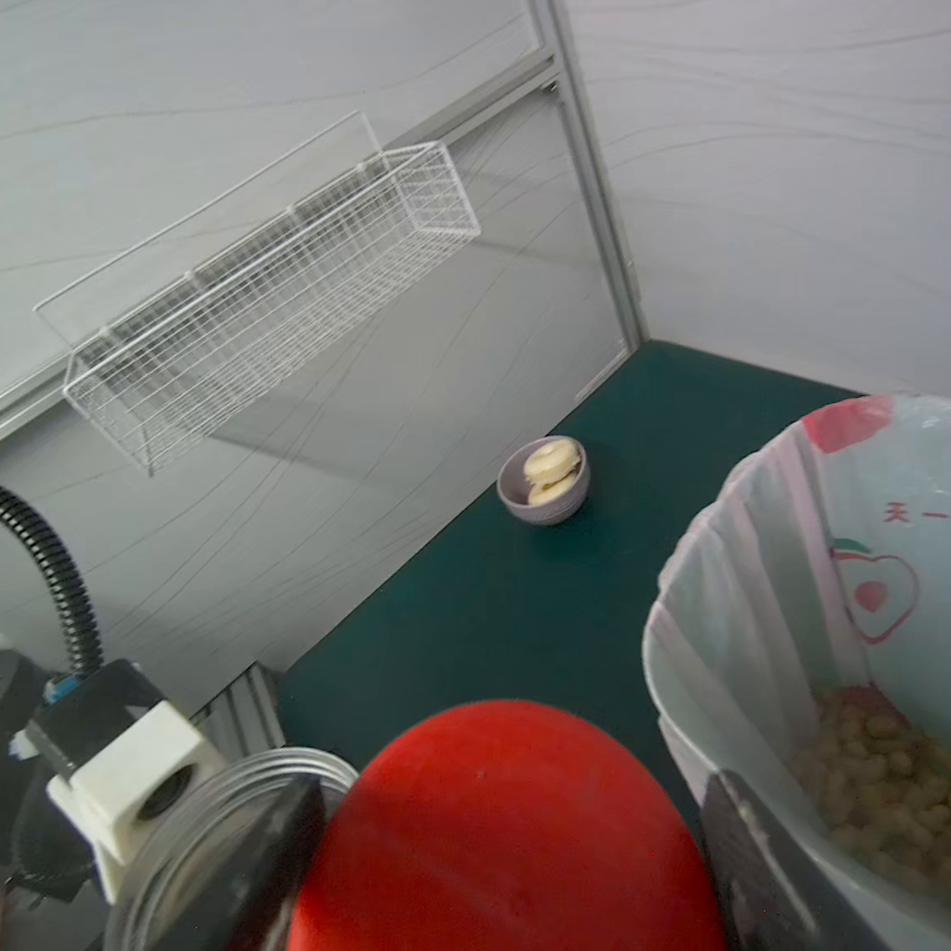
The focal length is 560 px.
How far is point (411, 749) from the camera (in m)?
0.090
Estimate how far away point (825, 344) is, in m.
0.683
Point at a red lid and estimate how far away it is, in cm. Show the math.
Location: (511, 876)
Opposite edges: (318, 853), (698, 853)
Size in the image = 698 - 318 = 380 px
Actual size ≈ 5.8 cm
Distance from the camera = focal length × actual size / size in the image = 560 × 5.8 / 380 = 8.5 cm
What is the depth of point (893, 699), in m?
0.352
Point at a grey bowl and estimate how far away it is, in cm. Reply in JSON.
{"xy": [556, 511], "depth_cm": 68.0}
